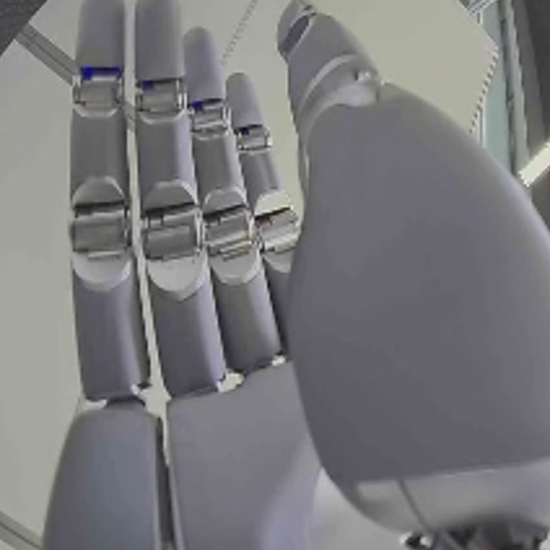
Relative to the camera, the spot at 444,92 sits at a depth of 1.27 metres.
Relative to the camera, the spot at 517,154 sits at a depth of 1.99 metres.
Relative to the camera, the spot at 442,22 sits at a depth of 1.13 metres.
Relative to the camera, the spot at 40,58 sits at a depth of 0.72 metres.
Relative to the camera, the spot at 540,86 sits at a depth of 1.97 metres.
